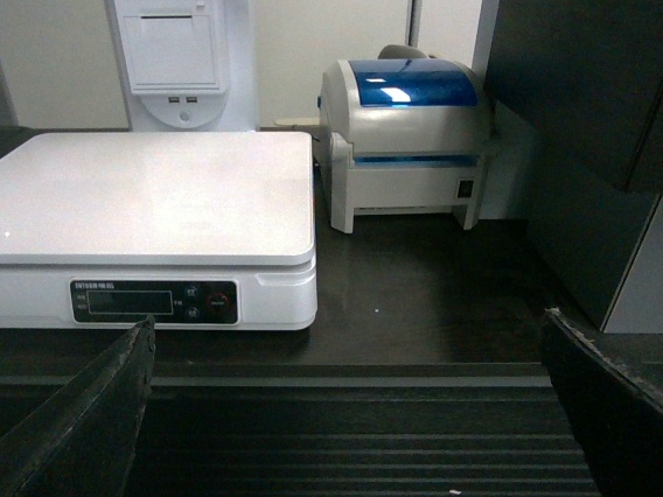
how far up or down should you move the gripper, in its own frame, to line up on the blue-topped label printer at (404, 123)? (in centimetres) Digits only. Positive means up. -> -8.6
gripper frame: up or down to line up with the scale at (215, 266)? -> down
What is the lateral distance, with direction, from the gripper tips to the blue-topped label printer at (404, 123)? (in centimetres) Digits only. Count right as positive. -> +9.8
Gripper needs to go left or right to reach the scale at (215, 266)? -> left
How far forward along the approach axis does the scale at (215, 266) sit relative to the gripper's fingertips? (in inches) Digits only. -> 9.1
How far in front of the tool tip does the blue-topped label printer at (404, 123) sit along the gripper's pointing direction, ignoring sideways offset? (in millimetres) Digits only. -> 413
